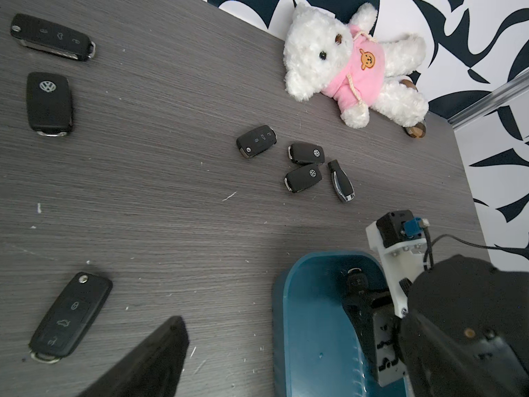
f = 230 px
required lateral move for the black plastic car key fob at x=305, y=153: Right
forward distance from the fingertips along the approach axis to the black plastic car key fob at x=305, y=153: 32.2 cm
